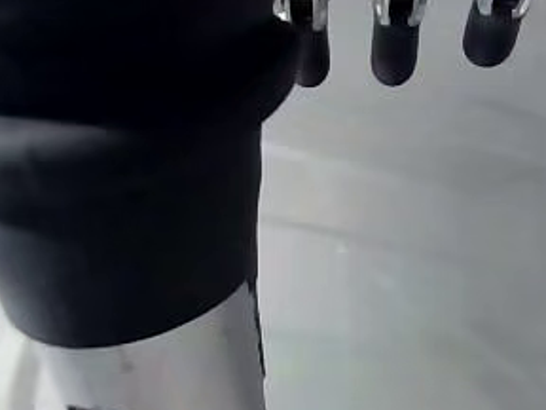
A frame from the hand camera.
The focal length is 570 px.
From where the camera stands, is point 160,317 or point 345,405 closer?
Answer: Looks like point 160,317.
From where the camera stands, is point 163,183 or point 423,390 closer?
Answer: Looks like point 163,183.
i need the depth for point 78,179
Answer: Maybe 2 in.
Check whether the distance from the camera to point 114,344 is below 4 in. Write 1 for yes and 0 for no.
Answer: 1
Estimate the real-world distance between point 114,344 and point 345,405.
Answer: Estimated: 8 in.
